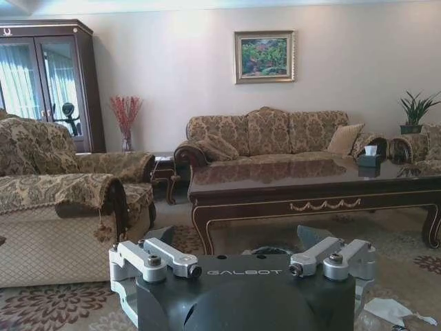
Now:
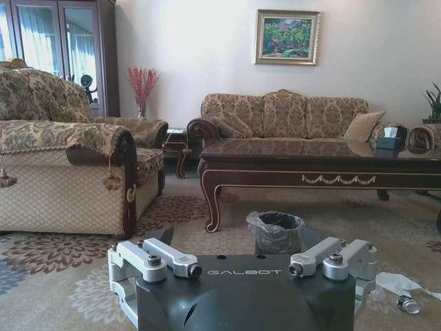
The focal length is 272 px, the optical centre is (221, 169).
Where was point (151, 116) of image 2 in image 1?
[136, 143]
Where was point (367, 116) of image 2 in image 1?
[348, 128]
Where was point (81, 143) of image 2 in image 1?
[70, 199]
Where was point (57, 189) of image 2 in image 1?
[48, 241]
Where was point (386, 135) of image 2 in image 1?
[367, 153]
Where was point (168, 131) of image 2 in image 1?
[155, 159]
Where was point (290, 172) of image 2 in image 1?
[278, 201]
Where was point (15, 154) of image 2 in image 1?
[2, 215]
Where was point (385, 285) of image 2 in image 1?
[378, 312]
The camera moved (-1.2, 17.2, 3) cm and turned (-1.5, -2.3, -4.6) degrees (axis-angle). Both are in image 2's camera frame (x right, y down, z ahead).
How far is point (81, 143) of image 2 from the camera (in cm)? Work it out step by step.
Match in image 1: (70, 199)
Lens distortion: small
With the camera's turn undone = (70, 199) rotated by (1.5, 2.3, 4.6) degrees = (83, 180)
Shift in y = 180 - 143 = 37 px
Pixels from centre = 180 - 169 = 11 px
Depth = (focal length * move down - pixels from centre * move ahead) / shift = (272 * 17.2 - 11 * 3) / 37 = (4678.4 - 33) / 37 = 4645.4 / 37 = 125.6 cm
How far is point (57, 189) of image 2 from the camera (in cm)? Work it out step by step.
Match in image 1: (48, 241)
Lens distortion: small
With the camera's turn undone = (48, 241) rotated by (1.5, 2.3, 4.6) degrees = (59, 219)
Shift in y = 219 - 189 = 30 px
Pixels from centre = 219 - 169 = 50 px
Depth = (focal length * move down - pixels from centre * move ahead) / shift = (272 * 17.2 - 50 * 3) / 30 = (4678.4 - 150) / 30 = 4528.4 / 30 = 150.9 cm
